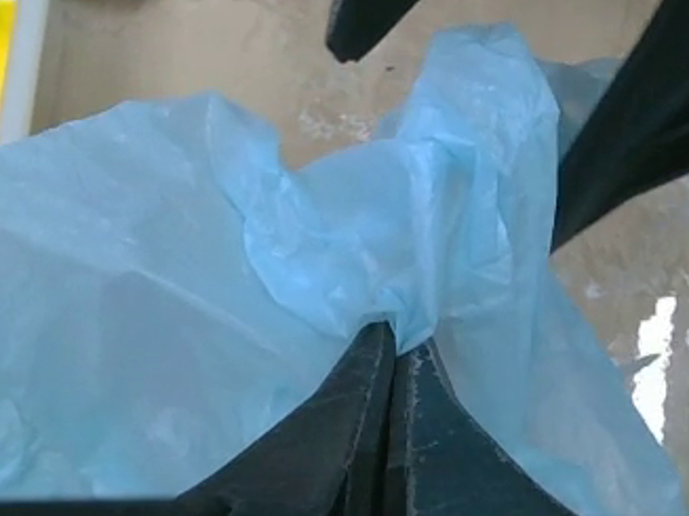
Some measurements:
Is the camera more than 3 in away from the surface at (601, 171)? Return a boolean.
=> true
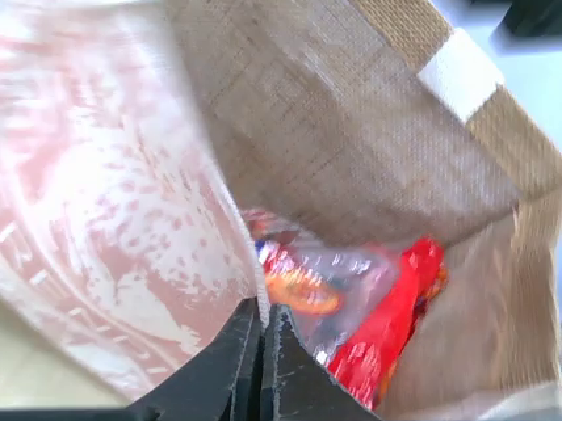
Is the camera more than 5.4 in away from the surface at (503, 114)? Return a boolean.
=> true
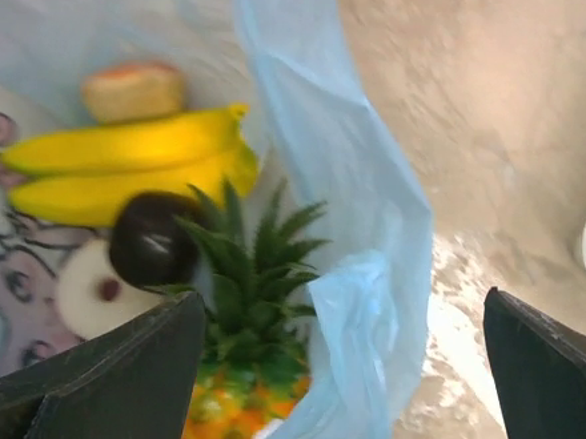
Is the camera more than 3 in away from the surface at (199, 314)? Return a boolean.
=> true
